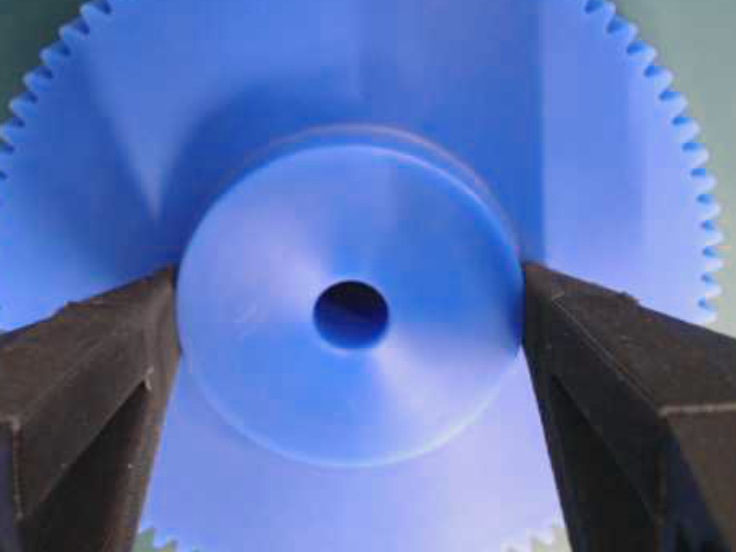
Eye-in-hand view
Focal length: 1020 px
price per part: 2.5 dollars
Q: From this vantage point, how far off is the small gear at 350,247 (cm)? Tell me briefly.
A: 15.2 centimeters.
Q: What's the distance to the spot at 371,360 from the camera position (cm)? Answer in a sentence.
A: Its depth is about 15.8 centimeters.
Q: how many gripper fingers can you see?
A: two
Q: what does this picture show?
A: a blue toothed gear with a round raised hub in the middle, held between two dark gripper fingers.
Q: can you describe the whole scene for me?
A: a blue gear fills most of the view, with fine teeth around its edge and a raised round hub that has a hole in its center. two dark gripper fingers sit on either side of the hub. a bit of greenish background shows at the corners.
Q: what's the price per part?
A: 2.5 dollars
